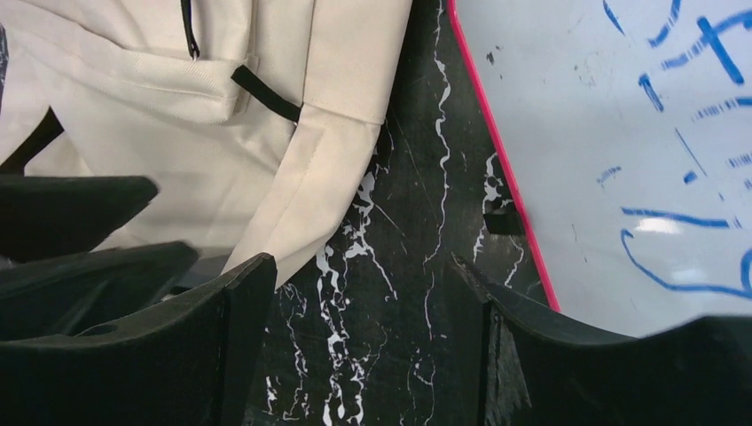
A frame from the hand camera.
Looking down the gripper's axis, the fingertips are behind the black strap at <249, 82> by 0.104m.
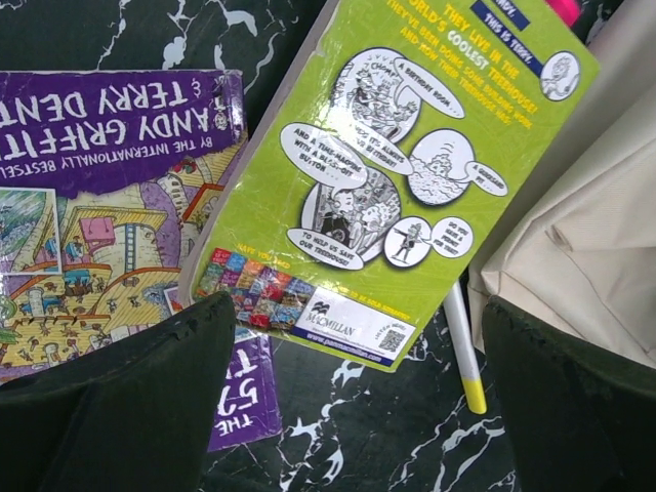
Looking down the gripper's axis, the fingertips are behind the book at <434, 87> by 0.100m.
